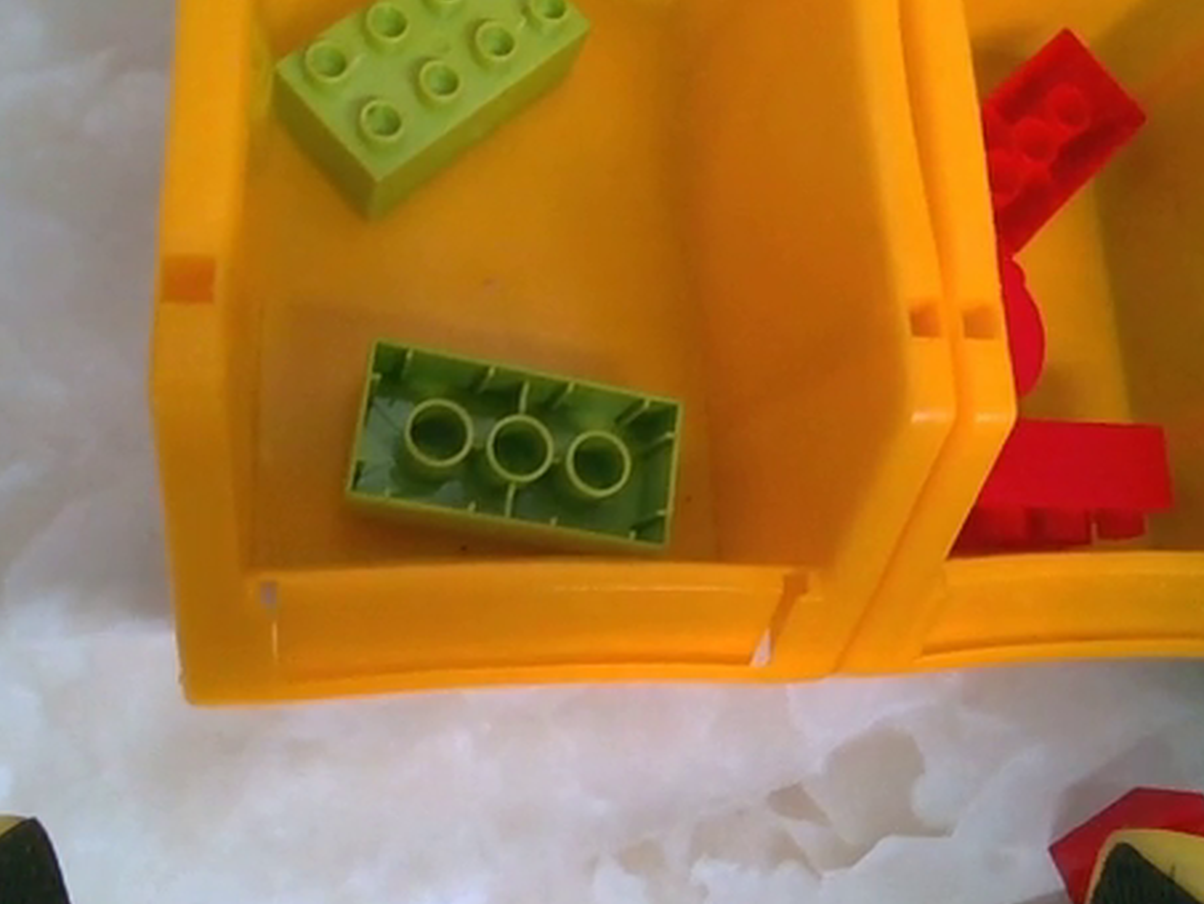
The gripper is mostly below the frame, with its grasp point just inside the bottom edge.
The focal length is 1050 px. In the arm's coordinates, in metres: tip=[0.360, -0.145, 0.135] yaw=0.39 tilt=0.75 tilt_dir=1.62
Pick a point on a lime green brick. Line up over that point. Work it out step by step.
Lime green brick: pixel (559, 461)
Where the gripper would land: (384, 810)
Error right in the picture ≈ 0.028 m
Error up in the picture ≈ 0.068 m
Picture right, in the arm's axes = (cos(yaw), sin(yaw)) = (cos(0.39), sin(0.39)) = (0.925, 0.380)
Picture up, in the arm's axes = (-sin(yaw), cos(yaw)) = (-0.380, 0.925)
Move = error right · picture right + error up · picture up = 0.028 · (0.925, 0.380) + 0.068 · (-0.380, 0.925) = (0.000, 0.074) m
Target = tip + move = (0.360, -0.145) + (0.000, 0.074) = (0.360, -0.071) m
Length of the move = √(0.000² + 0.074²) = 0.074 m
Lined up already (within 0.02 m)? 0.074 ≥ 0.02, so no
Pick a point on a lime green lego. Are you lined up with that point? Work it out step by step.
Lime green lego: pixel (410, 81)
Where the gripper would land: (384, 810)
Error right in the picture ≈ -0.006 m (measured parallel to the ground, though from here the point appears right of the landing spot)
Error up in the picture ≈ 0.146 m
Picture right, in the arm's axes = (cos(yaw), sin(yaw)) = (cos(0.39), sin(0.39)) = (0.925, 0.380)
Picture up, in the arm's axes = (-sin(yaw), cos(yaw)) = (-0.380, 0.925)
Move = error right · picture right + error up · picture up = -0.006 · (0.925, 0.380) + 0.146 · (-0.380, 0.925) = (-0.061, 0.133) m
Target = tip + move = (0.360, -0.145) + (-0.061, 0.133) = (0.299, -0.012) m
Length of the move = √((-0.061)² + 0.133²) = 0.146 m
Lined up (within 0.02 m)? 0.146 ≥ 0.02, so no
